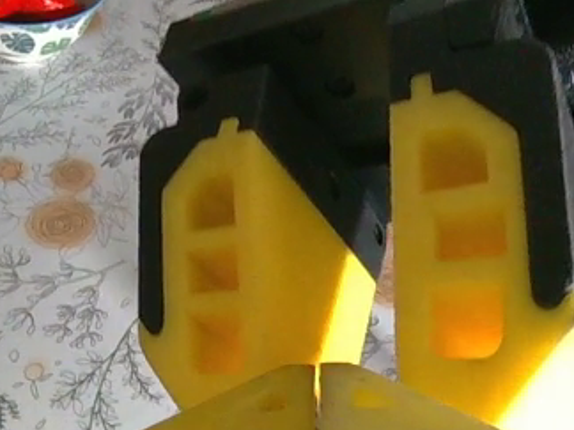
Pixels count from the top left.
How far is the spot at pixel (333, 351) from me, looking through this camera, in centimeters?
Depth: 13.0 centimeters.
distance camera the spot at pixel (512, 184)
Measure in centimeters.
Somewhere near 9.6 centimeters.
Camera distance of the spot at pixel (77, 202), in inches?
Close to 16.9 inches.
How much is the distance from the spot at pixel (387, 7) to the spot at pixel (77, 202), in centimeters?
Straight line: 34.6 centimeters.
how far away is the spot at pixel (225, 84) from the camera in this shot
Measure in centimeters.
It's roughly 12.9 centimeters from the lens.
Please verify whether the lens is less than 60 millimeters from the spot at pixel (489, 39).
No
